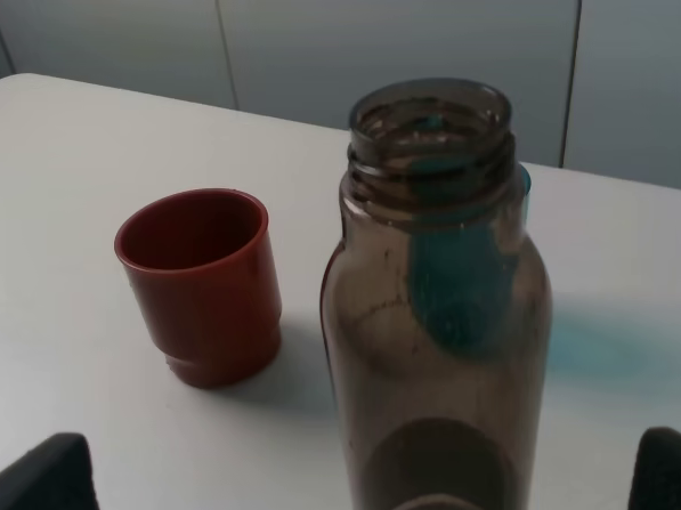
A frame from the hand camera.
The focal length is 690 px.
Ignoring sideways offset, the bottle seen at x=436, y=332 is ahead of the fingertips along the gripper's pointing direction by 5.7 centimeters.
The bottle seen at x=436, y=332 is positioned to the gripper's right.
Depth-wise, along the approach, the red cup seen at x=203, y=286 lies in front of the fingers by 21.1 centimeters.
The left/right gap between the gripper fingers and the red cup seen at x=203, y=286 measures 6.3 centimeters left.
